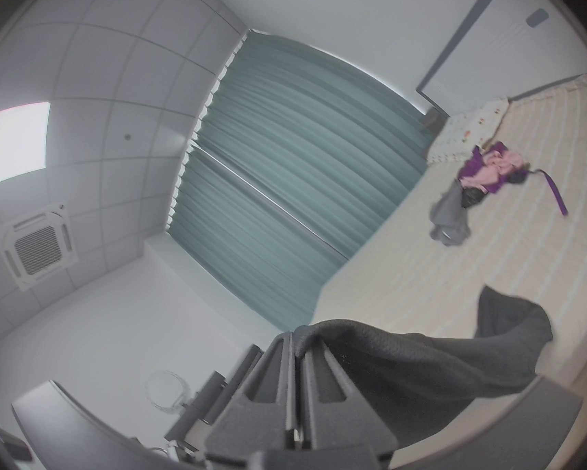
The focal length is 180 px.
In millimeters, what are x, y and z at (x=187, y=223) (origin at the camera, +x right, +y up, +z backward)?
(-1701, 195, -2581)

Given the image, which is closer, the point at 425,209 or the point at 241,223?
the point at 425,209

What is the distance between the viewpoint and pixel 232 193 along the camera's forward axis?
2165mm

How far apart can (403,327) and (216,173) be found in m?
2.423

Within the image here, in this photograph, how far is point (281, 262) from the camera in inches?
89.06

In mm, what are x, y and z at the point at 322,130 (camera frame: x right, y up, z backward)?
(296, 1057, -1644)

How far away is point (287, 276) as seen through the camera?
2.299m

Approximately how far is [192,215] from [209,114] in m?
1.460

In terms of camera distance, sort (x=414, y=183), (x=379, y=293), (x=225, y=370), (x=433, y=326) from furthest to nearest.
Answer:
(x=225, y=370)
(x=414, y=183)
(x=379, y=293)
(x=433, y=326)

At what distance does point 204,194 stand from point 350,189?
75.43 inches

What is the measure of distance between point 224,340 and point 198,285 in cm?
93.6

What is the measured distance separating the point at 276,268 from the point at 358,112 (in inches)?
80.00

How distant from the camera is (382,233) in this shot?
4.230 ft

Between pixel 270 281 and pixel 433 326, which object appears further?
pixel 270 281

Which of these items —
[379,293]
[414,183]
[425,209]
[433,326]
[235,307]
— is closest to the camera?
[433,326]

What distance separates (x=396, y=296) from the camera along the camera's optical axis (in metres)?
0.661

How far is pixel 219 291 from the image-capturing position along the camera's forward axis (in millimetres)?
2591

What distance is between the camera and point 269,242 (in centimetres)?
221.8

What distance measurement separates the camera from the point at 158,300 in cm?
216.1

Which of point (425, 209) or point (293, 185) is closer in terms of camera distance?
point (425, 209)

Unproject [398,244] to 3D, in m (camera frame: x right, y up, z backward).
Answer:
(0.616, -0.053, -0.945)

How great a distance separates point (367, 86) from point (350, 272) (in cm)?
180.5

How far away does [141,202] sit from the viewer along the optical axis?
1973mm
